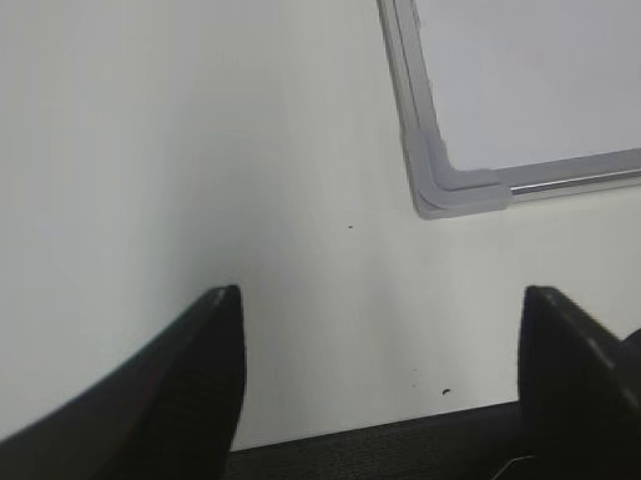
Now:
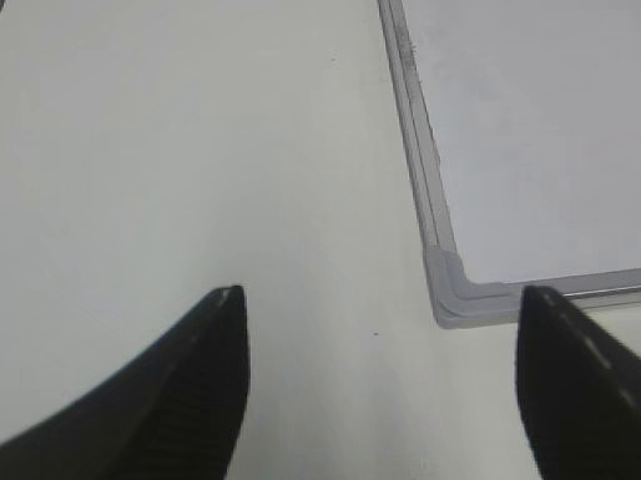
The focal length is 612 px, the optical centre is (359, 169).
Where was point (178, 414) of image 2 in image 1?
on the gripper
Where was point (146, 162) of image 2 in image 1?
[71, 28]
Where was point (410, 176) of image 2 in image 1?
[386, 43]
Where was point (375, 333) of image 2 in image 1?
[351, 227]
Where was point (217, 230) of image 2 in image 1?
[165, 112]
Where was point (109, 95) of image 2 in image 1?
out of view
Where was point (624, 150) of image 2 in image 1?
[630, 6]
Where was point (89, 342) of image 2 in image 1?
[33, 245]
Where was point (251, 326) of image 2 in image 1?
[213, 223]
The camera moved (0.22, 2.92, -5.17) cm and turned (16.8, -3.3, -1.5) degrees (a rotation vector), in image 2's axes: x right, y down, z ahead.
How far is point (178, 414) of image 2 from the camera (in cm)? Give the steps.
Same point in image 1: it moves with the camera, so can't triangulate
Depth ≈ 8.4 cm
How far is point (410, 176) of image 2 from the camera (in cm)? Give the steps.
Same point in image 1: (386, 43)
Lens distortion: small
With the camera's turn undone = (386, 43) rotated by (-16.8, 3.3, 1.5) degrees = (422, 225)
Disparity in y = 225 - 176 = 49 px
Pixels from centre = 225 - 169 = 56 px
Depth = (focal length * move down - pixels from centre * move ahead) / disparity = (612 * 2.92 - 56 * (-5.17)) / 49 = (1787.04 - (-289.52)) / 49 = 2076.56 / 49 = 42.4 cm
